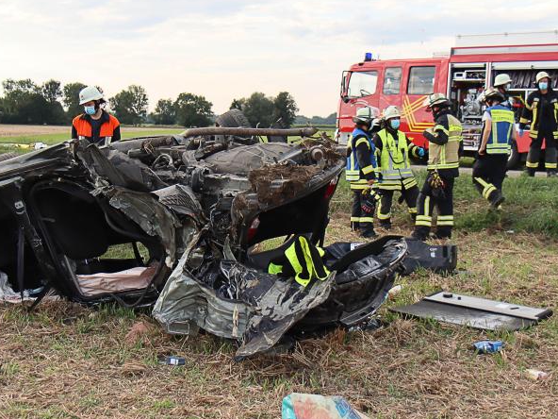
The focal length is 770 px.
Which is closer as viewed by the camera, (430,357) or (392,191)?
(430,357)

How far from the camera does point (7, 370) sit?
397 cm

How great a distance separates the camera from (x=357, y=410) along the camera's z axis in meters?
3.45

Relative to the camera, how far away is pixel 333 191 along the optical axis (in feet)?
15.0

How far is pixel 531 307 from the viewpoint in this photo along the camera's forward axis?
523 cm

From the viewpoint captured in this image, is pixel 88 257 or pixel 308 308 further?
pixel 88 257

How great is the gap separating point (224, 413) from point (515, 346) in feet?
6.15

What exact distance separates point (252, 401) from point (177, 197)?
1.22 metres

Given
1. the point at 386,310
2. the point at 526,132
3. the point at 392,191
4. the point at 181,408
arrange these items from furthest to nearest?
the point at 526,132
the point at 392,191
the point at 386,310
the point at 181,408

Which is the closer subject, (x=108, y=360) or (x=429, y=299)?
(x=108, y=360)

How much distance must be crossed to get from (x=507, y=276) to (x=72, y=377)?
12.6 ft

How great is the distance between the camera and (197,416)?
341 centimetres

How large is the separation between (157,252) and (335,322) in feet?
3.92

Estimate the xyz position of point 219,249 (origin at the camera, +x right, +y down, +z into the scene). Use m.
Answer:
(-0.32, 0.22, 4.18)

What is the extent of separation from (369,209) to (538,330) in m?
3.95

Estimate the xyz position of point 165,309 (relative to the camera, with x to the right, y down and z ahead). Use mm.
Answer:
(-603, 528, 4123)

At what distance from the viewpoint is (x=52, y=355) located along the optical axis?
4.22m

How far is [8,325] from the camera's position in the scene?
4.75m

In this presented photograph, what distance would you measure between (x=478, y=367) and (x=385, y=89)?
11.4 m

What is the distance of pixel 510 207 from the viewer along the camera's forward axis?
8.85 metres

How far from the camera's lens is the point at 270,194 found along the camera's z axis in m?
3.98

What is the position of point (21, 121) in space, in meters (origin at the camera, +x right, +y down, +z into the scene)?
(-20.13, -6.89, 60.52)

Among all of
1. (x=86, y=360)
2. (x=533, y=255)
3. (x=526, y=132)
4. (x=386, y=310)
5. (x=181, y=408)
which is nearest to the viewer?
(x=181, y=408)
